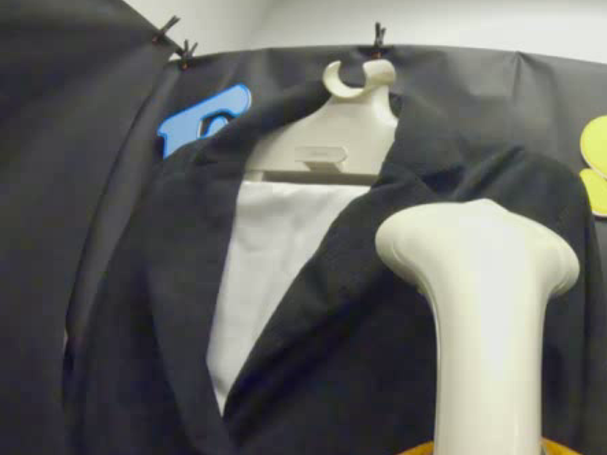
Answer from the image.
Query: Estimate how far from the lens the spot at column 566, row 143 is.
Result: around 70.0 centimetres
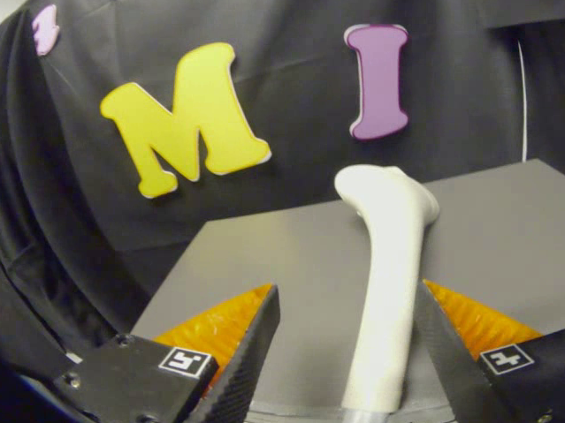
Query: Estimate how far from the lens the spot at column 177, row 26 is.
Result: around 45.6 centimetres
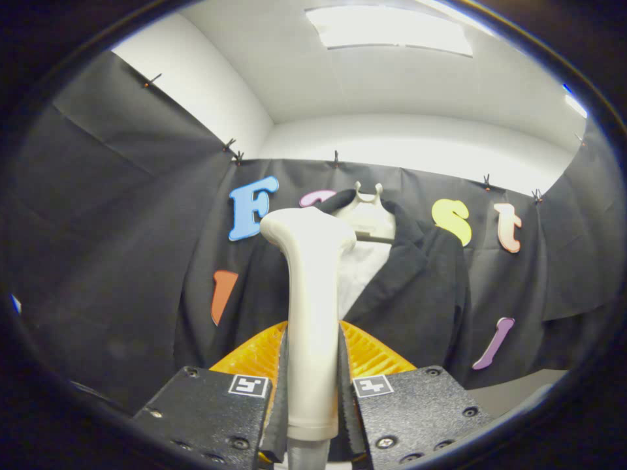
Query: Estimate how far from the lens the spot at column 280, row 119 is.
Result: around 211.7 centimetres
